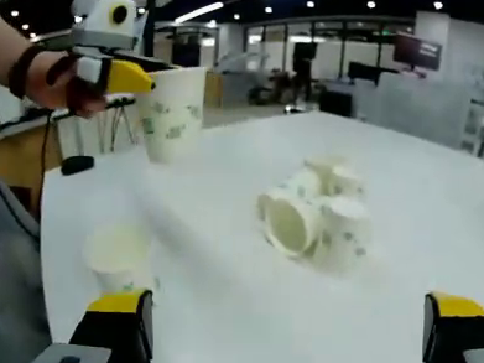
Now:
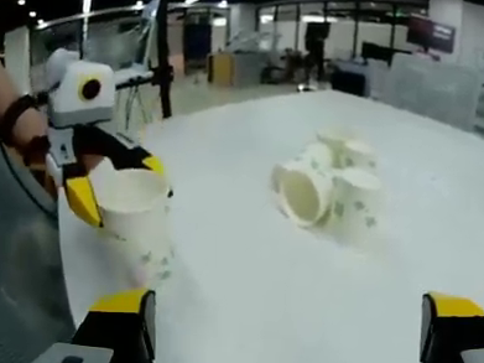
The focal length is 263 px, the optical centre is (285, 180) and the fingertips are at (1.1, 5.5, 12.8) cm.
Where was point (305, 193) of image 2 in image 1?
[291, 223]
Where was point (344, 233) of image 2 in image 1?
[333, 263]
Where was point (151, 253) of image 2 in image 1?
[133, 284]
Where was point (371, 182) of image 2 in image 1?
[359, 211]
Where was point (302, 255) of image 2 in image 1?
[289, 288]
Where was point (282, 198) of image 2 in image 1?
[268, 227]
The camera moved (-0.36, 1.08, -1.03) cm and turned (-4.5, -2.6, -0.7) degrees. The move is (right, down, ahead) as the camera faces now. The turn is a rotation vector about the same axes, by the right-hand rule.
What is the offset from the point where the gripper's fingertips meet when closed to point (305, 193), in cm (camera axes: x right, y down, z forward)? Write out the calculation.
Match in image 1: (291, 223)
Lens distortion: small
Without the rotation = (291, 223) rotated by (4.5, 2.6, 0.7) degrees = (302, 202)
Parallax in y = 202 - 193 = 9 px, too small to triangulate
Depth ≈ 33.3 cm
Right of the camera ≈ 2.5 cm
Down from the camera ≈ 1.8 cm
Offset = (right, down, depth) - fingertips = (2.5, 1.8, 33.3) - (1.1, 5.5, 12.8) = (1.4, -3.7, 20.5) cm
Would the fingertips close on that exact spot? no
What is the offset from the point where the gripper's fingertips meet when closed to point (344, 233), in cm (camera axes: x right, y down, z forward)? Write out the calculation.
Match in image 1: (333, 263)
Lens distortion: small
Without the rotation = (333, 263) rotated by (4.5, 2.6, 0.7) degrees = (343, 242)
Parallax in y = 242 - 233 = 9 px, too small to triangulate
Depth ≈ 31.0 cm
Right of the camera ≈ 7.3 cm
Down from the camera ≈ 6.5 cm
Offset = (right, down, depth) - fingertips = (7.3, 6.5, 31.0) - (1.1, 5.5, 12.8) = (6.2, 1.0, 18.2) cm
Would the fingertips close on that exact spot? no
